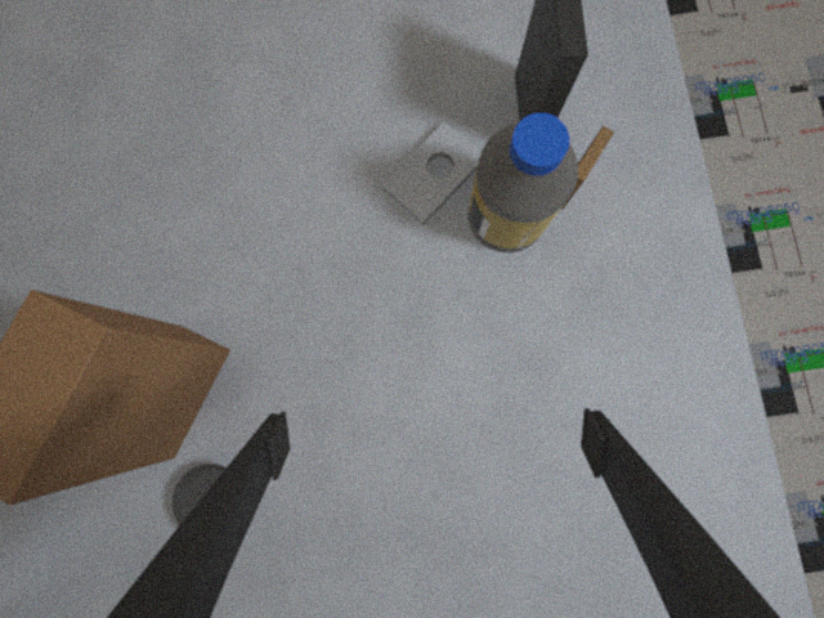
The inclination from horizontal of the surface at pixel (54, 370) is 0°.
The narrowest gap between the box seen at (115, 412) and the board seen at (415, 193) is 7 in.
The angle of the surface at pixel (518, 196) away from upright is 34°.
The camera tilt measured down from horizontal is 82°.
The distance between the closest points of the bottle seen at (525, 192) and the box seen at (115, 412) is 8 in.
